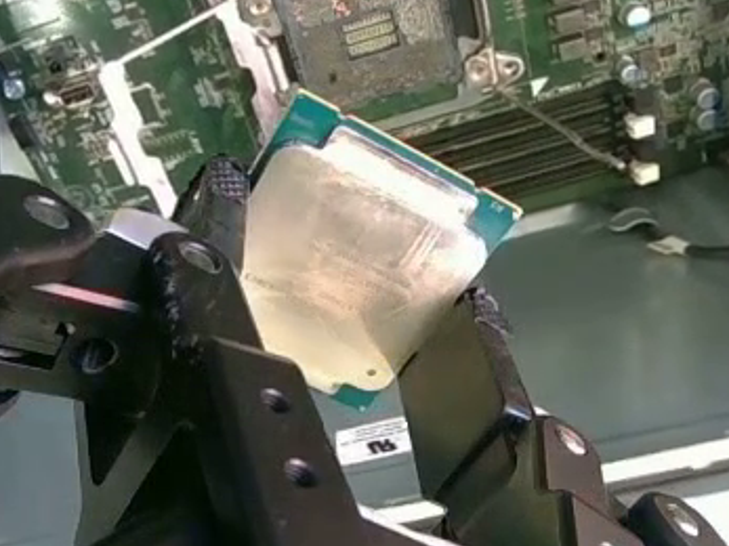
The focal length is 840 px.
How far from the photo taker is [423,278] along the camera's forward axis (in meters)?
0.147

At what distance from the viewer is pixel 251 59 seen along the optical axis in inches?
11.80

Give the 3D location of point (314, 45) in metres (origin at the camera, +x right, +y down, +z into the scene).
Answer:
(-0.019, -0.082, 0.306)

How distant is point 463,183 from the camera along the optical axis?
143 mm

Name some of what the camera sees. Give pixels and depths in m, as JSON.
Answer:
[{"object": "cpu cover", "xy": [190, 101], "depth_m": 0.318}]

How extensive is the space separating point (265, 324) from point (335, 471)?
0.071 metres

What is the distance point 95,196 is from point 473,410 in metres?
0.247

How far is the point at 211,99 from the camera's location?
12.52 inches

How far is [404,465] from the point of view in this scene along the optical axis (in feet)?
0.844

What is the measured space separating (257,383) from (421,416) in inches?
2.46

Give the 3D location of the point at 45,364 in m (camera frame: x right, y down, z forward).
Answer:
(-0.040, 0.011, 0.100)

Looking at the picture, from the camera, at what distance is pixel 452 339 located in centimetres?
14.8

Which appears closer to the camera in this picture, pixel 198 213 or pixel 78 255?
pixel 78 255

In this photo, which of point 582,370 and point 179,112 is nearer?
point 582,370

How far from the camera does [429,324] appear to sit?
0.502ft

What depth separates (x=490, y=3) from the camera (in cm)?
30.5

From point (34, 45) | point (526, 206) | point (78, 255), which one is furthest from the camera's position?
point (526, 206)

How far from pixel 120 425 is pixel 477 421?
0.055 meters
